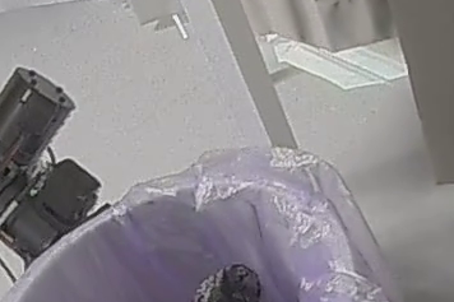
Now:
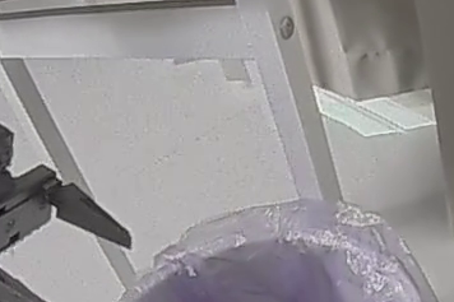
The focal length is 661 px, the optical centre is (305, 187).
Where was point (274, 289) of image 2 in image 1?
[208, 237]
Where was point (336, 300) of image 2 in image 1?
[268, 246]
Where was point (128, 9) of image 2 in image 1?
out of view
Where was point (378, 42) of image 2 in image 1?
out of view
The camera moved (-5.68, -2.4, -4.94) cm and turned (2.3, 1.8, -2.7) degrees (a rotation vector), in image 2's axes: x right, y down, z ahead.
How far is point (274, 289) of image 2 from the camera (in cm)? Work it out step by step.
Match in image 1: (208, 237)
Lens distortion: small
Corrected for the turn = (208, 237) rotated by (-2.3, -1.8, 2.7) degrees = (183, 259)
Disparity in x = 183 - 274 = -91 px
Pixels from centre = 183 - 305 = -122 px
Depth = (focal length · move right - pixels from centre · move ahead) / disparity = (661 · (-5.68) - (-122) · (-4.94)) / (-91) = (-3754.48 - 602.68) / (-91) = -4357.16 / (-91) = 47.9 cm
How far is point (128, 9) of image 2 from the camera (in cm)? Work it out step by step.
Match in image 1: out of view, so can't triangulate
Depth by eye ≈ 46.4 cm
